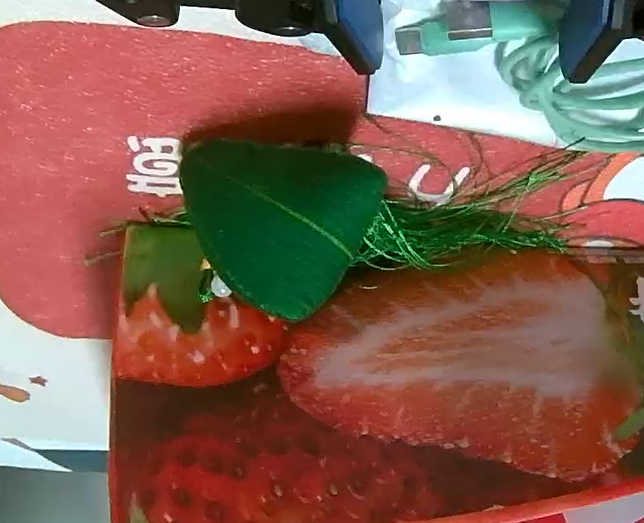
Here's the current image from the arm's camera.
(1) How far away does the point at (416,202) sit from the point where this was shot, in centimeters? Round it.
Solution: Close to 26 centimeters.
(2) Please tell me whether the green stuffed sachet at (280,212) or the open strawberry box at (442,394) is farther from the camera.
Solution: That's the open strawberry box.
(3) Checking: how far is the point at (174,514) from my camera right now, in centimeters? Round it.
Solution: 18 centimeters, roughly.
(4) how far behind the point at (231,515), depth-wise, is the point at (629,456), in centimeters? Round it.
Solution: It's 4 centimeters farther away.
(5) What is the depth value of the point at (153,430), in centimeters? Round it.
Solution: I'd say 19 centimeters.
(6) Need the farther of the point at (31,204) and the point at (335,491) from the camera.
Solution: That's the point at (31,204).
